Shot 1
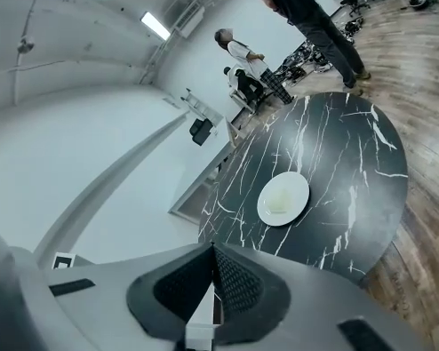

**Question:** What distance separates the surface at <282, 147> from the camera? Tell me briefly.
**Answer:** Roughly 446 mm from the viewpoint.

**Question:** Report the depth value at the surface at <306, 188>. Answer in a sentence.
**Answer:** The camera is 280 mm from the surface at <306, 188>.

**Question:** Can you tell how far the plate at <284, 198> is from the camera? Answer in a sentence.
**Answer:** It's 326 mm away.

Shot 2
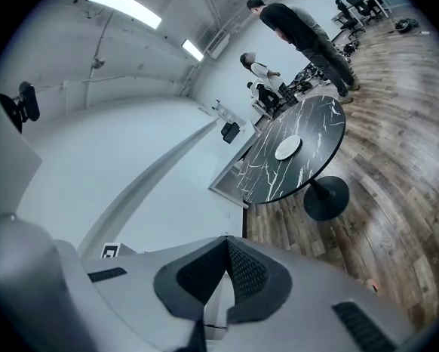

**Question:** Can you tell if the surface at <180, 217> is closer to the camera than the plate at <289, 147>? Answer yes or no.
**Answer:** no

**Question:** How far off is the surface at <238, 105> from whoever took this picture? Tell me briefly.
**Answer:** Around 3988 mm.

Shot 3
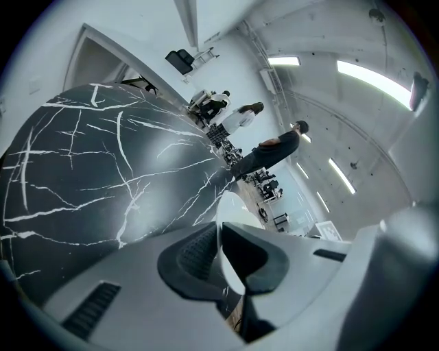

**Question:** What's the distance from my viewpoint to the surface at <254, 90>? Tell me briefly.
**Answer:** 3334 mm.

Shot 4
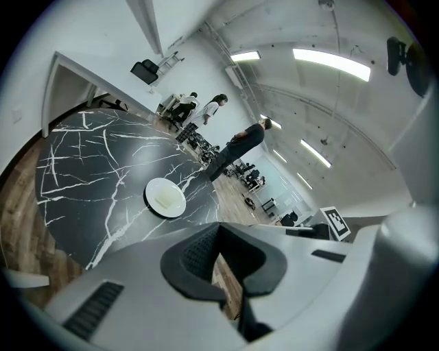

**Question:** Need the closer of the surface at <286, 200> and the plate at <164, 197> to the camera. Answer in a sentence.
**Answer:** It looks like the plate at <164, 197> is nearer.

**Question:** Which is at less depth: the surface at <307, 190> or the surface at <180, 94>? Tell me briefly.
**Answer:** The surface at <180, 94>, it seems.

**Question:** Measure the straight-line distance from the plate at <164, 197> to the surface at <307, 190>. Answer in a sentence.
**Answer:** My estimate is 7935 mm.

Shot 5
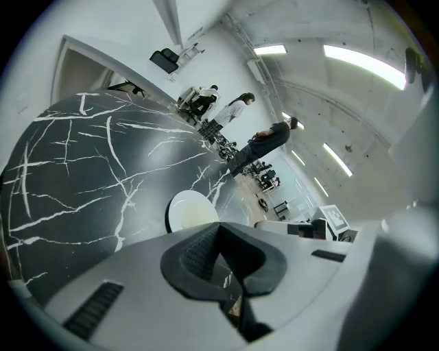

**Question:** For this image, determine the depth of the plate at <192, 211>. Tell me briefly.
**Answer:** 244 mm.

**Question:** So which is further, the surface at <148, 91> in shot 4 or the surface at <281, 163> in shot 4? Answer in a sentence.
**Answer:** That would be the surface at <281, 163> in shot 4.

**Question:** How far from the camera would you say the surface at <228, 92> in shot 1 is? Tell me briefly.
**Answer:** 3765 mm.

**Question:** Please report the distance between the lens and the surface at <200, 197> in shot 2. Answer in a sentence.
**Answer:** It's about 1487 mm away.

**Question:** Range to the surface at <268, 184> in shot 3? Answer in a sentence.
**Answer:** It's 5397 mm away.

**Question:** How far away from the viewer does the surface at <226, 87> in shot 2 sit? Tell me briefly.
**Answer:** Somewhere near 3712 mm.

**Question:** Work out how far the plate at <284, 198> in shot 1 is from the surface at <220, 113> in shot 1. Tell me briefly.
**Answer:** ~4377 mm

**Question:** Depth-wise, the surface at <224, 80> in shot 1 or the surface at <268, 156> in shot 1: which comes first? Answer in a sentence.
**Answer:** The surface at <268, 156> in shot 1 is nearer.

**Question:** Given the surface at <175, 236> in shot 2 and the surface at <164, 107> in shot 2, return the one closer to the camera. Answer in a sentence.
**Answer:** That would be the surface at <175, 236> in shot 2.

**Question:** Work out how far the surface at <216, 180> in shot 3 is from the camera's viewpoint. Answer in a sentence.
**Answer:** Its depth is about 431 mm.

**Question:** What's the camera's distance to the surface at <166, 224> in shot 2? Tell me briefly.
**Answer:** Estimated at 1021 mm.

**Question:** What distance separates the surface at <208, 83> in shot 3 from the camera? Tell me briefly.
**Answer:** Roughly 2974 mm from the viewpoint.

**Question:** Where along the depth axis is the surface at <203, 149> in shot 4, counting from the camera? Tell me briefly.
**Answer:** 3628 mm, roughly.

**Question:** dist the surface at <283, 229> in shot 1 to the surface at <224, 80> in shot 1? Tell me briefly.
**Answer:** About 4444 mm apart.

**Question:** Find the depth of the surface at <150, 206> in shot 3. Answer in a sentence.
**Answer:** It's roughly 162 mm from the lens.

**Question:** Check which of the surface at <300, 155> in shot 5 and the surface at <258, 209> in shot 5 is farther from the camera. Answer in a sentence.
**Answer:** I think the surface at <300, 155> in shot 5.

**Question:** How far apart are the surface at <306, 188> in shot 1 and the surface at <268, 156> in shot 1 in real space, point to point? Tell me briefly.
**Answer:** 233 mm

